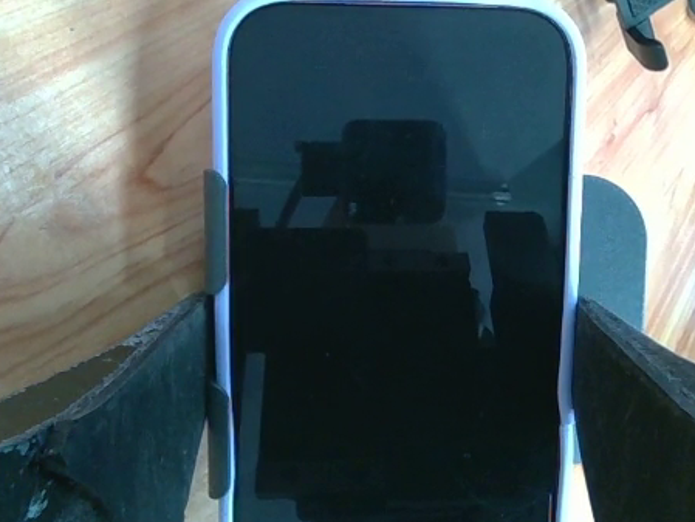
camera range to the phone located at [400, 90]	12.7 centimeters
